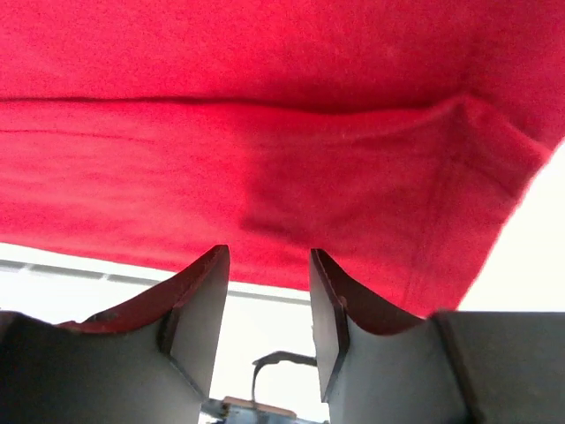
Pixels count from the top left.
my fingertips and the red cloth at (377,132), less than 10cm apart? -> Yep
